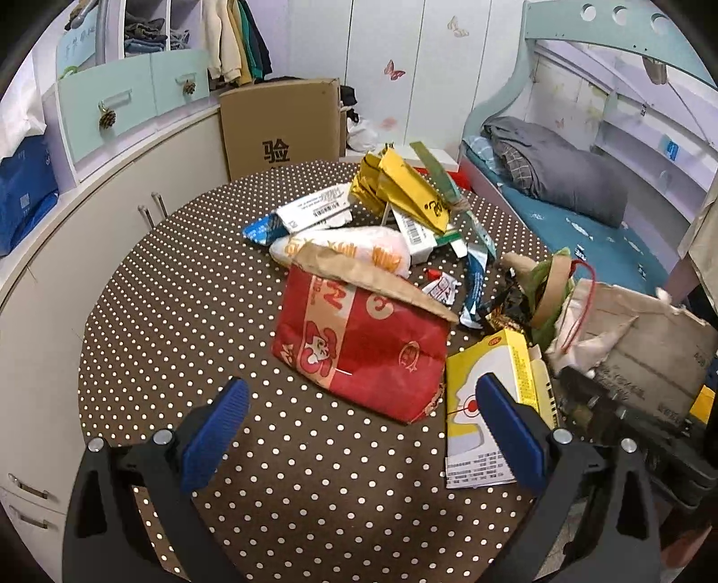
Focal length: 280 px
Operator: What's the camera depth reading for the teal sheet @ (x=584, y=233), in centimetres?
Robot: around 95.9 centimetres
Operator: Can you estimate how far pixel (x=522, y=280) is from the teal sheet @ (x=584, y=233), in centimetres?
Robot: around 117.3 centimetres
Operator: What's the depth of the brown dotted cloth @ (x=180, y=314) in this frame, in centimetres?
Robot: around 21.0 centimetres
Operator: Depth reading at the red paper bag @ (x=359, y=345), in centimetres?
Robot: around 16.5 centimetres
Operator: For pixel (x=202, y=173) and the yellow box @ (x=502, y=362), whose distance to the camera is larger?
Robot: pixel (x=202, y=173)
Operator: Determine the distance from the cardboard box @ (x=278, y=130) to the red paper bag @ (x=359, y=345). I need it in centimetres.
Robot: around 101.3 centimetres
